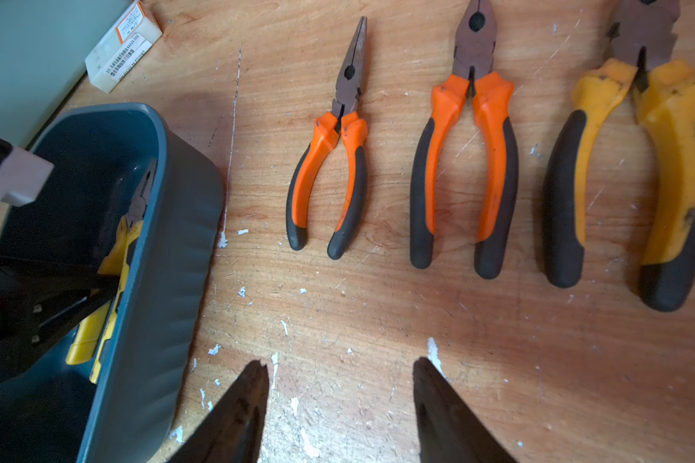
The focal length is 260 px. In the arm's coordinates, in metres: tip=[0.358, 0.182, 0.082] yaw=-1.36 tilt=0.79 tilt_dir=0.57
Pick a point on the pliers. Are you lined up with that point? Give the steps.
Pliers: at (600, 91)
Where the gripper would land if lowered straight down: (377, 345)
Gap right in the picture ≈ 0.119 m
Gap up in the picture ≈ 0.118 m
Picture right, in the arm's axes = (cos(yaw), sin(yaw)) = (cos(-1.36), sin(-1.36)) = (0.209, -0.978)
Picture up, in the arm's axes = (-sin(yaw), cos(yaw)) = (0.978, 0.209)
Move = gap right × picture right + gap up × picture up = 0.119 × (0.209, -0.978) + 0.118 × (0.978, 0.209) = (0.140, -0.092) m
New position = tip + move = (0.358, 0.182) + (0.140, -0.092) = (0.498, 0.090) m
Length of the move = √(0.140² + (-0.092)²) = 0.168 m
Lined up (within 0.02 m)? 0.168 ≥ 0.02, so no
